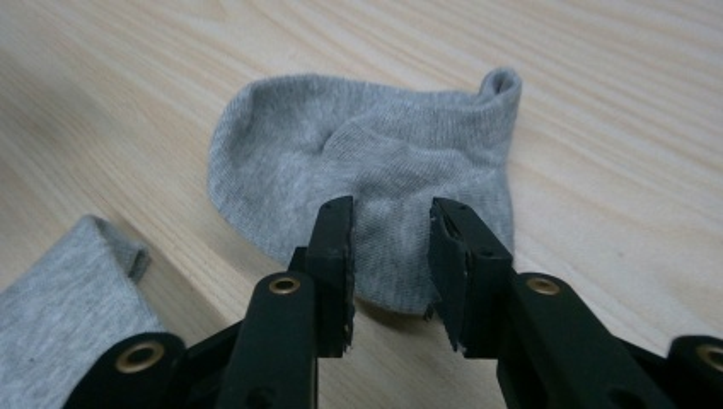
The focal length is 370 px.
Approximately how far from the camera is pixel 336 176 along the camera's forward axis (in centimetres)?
10.0

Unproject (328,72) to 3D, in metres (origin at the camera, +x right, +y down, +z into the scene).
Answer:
(-0.014, -0.055, 0.154)

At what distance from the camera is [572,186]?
0.422ft

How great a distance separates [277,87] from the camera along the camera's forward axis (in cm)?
12.2

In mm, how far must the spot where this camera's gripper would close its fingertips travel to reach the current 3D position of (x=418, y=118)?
35

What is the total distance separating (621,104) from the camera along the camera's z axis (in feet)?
0.471

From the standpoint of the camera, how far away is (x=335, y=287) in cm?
7.0

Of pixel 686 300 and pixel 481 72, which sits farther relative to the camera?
pixel 481 72

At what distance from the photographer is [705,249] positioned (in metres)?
0.118

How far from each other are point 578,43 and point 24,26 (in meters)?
0.250

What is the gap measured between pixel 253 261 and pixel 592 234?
11.1 cm

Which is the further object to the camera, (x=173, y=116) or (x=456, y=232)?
(x=173, y=116)

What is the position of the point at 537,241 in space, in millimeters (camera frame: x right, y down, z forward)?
(58, 12, 120)

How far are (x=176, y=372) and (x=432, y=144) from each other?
83 millimetres

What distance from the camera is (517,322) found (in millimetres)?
62

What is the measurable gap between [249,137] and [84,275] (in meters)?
0.060

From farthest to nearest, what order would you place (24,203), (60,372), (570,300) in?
(24,203), (60,372), (570,300)

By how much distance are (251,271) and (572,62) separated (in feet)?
0.497

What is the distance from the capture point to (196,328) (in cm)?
11.1

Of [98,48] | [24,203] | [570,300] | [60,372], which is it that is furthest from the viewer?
[98,48]

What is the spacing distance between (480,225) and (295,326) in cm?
4.3

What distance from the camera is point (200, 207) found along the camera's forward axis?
5.06 inches

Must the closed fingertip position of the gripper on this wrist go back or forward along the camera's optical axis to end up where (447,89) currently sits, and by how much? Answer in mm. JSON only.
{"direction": "forward", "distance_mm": 36}

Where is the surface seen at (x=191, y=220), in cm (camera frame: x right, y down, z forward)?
(-5.8, 0.6, 12.6)

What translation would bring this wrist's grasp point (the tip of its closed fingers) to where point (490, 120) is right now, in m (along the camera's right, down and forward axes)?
(0.031, -0.033, 0.003)

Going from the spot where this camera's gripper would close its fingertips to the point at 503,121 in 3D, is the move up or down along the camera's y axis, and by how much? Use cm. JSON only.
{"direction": "up", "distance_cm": 3.1}
